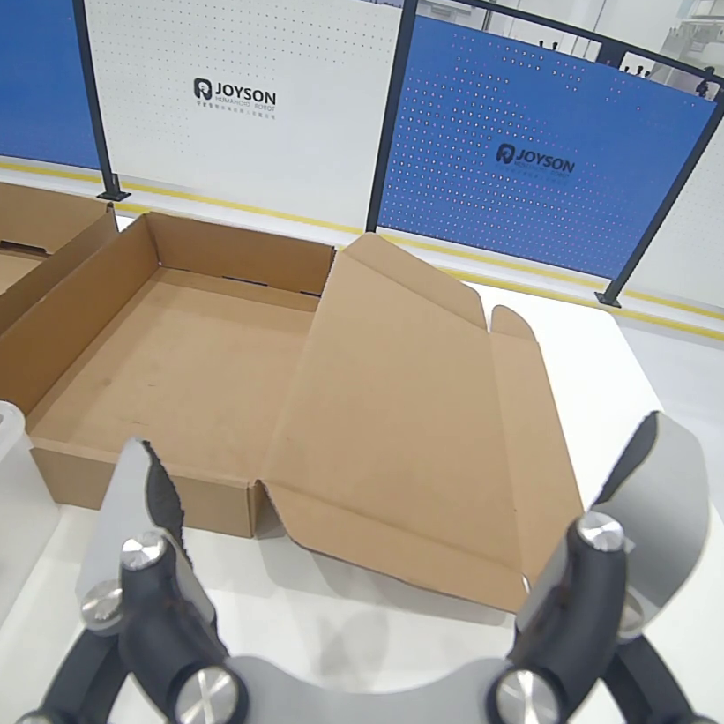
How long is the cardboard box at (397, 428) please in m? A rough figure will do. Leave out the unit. 0.48
